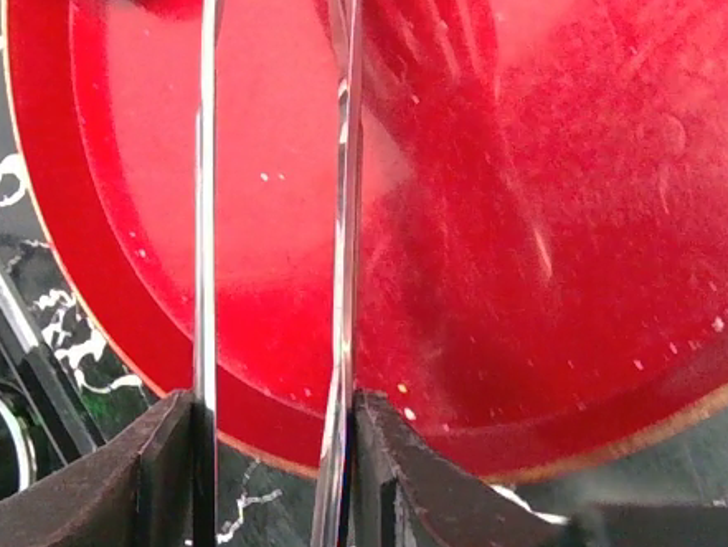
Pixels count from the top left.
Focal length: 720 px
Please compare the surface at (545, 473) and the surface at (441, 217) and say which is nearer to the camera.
The surface at (545, 473)
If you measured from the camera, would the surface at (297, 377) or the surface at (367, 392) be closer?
The surface at (367, 392)
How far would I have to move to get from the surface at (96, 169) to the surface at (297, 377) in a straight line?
0.122 m
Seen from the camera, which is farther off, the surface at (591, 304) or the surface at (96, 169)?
The surface at (96, 169)
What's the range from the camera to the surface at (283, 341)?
0.237 m
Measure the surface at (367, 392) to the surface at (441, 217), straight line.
0.083 m
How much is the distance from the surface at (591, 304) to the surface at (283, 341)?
0.099 m
